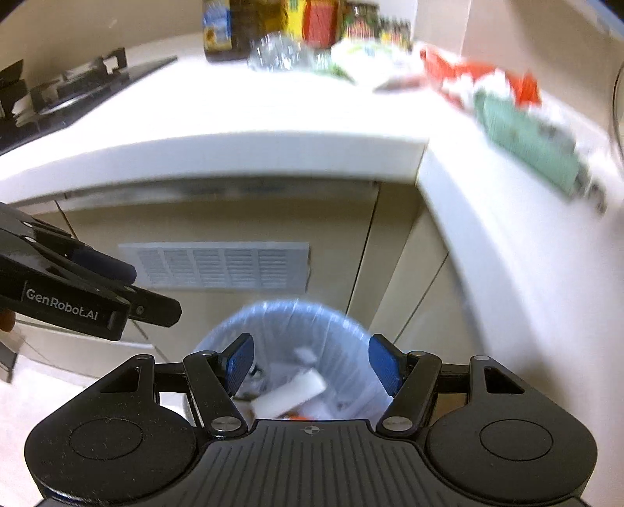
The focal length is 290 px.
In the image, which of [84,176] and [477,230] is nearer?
[477,230]

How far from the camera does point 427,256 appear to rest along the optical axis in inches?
9.94

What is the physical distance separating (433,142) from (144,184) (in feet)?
0.818

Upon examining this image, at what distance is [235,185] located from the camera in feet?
0.800

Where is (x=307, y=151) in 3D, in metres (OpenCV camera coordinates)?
(-0.001, -0.084, 0.199)

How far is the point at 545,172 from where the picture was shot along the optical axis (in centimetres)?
17.3

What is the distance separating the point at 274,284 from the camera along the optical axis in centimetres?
35.2

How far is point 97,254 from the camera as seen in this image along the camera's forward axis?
0.574ft

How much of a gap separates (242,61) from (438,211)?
0.422m

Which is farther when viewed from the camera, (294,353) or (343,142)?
(294,353)

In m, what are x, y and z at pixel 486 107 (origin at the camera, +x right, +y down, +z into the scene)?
(0.161, -0.146, 0.200)

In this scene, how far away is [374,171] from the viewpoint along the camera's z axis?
0.695 feet

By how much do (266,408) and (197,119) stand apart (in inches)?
15.01

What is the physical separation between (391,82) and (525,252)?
256 millimetres

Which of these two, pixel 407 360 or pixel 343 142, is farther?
pixel 343 142

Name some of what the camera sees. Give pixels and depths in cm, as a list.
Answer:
- bottles (234, 27): 34.0 cm
- vent (218, 265): 32.6 cm
- green cloth (530, 144): 17.5 cm

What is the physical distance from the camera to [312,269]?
1.095ft

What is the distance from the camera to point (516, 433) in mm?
45
